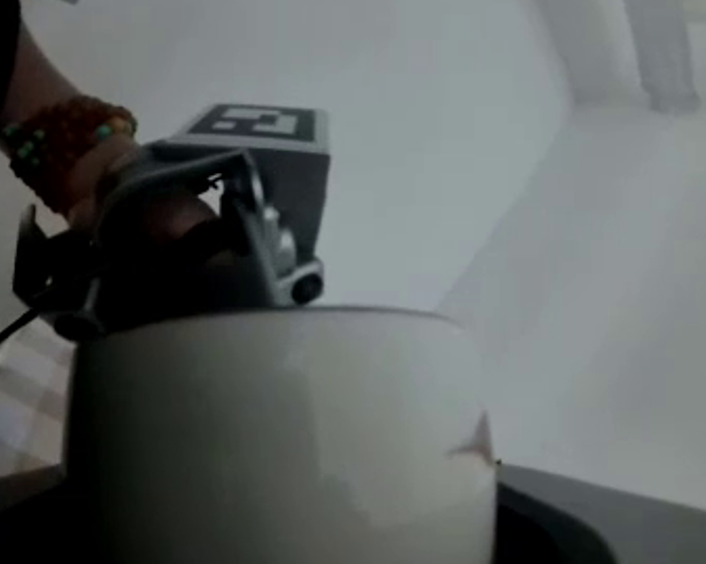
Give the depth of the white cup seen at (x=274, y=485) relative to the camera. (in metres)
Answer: Its depth is about 0.039 metres.
